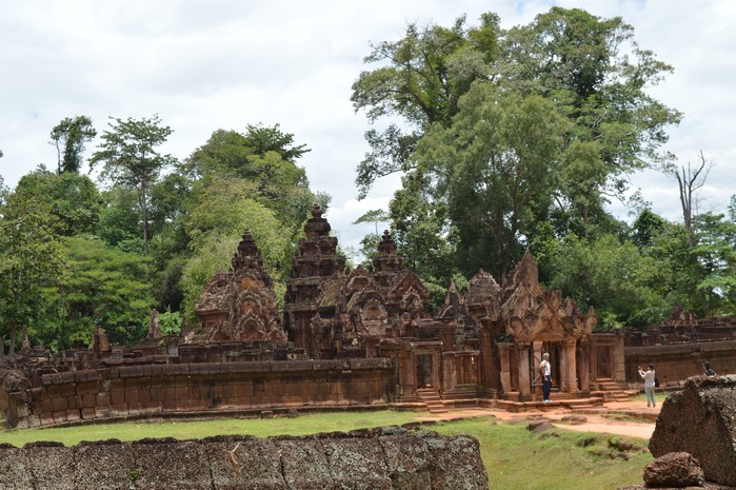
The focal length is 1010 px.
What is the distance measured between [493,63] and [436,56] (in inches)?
143

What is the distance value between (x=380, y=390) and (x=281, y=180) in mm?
44835

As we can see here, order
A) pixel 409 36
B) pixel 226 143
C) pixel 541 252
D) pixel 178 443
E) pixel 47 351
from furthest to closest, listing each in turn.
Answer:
pixel 226 143 > pixel 409 36 > pixel 541 252 > pixel 47 351 > pixel 178 443

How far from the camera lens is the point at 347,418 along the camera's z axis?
74.6ft

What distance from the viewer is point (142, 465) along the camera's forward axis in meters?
7.23

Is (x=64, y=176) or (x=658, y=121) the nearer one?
(x=658, y=121)

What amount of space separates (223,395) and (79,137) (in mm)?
57362

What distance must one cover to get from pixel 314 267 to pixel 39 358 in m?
13.8

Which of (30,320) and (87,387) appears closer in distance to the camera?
(87,387)

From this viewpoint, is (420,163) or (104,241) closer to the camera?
(420,163)

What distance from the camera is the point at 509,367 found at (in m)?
24.8

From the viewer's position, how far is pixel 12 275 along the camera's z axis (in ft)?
143

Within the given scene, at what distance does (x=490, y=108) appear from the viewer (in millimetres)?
49094

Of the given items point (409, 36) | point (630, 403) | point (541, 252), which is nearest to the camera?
point (630, 403)

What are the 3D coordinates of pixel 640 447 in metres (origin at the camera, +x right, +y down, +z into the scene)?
(4.23, 3.13, 15.66)

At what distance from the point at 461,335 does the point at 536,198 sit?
27.8 meters

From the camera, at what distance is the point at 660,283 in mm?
49312

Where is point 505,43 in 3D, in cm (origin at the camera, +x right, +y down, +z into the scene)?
(848, -1237, 6216)

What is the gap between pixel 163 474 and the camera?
7195 millimetres

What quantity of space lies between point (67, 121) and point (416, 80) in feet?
98.3

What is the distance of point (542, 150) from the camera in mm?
48562

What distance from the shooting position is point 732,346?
92.9ft

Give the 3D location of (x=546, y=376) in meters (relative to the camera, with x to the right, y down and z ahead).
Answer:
(4.17, 3.07, 23.56)
